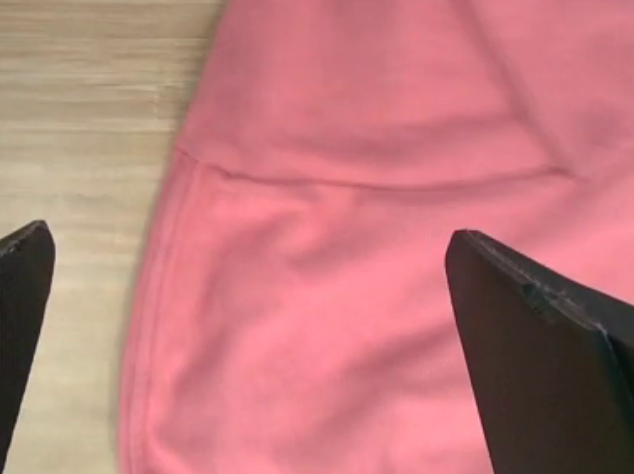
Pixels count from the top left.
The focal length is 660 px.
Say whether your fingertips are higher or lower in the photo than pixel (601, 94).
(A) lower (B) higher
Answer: (A) lower
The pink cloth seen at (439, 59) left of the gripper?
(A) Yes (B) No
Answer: (B) No
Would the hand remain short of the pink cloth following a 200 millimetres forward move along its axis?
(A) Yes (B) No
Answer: (B) No
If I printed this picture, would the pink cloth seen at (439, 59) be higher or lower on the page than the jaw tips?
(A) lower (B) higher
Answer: (B) higher
